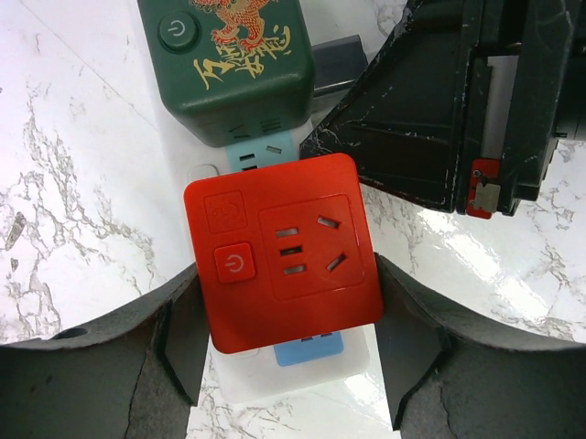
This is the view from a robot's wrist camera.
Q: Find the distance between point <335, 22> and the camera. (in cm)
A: About 21.0 cm.
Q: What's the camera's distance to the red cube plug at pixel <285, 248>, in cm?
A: 11.8 cm.
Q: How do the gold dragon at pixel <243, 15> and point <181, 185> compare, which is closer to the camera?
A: That would be the gold dragon at pixel <243, 15>.
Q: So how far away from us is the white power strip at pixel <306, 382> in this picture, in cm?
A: 21.2 cm from the camera.
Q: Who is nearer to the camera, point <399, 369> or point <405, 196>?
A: Point <399, 369>, I think.
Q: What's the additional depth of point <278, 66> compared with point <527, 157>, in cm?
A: Around 2.7 cm deeper.
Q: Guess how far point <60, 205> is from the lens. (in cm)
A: That's 22.9 cm.
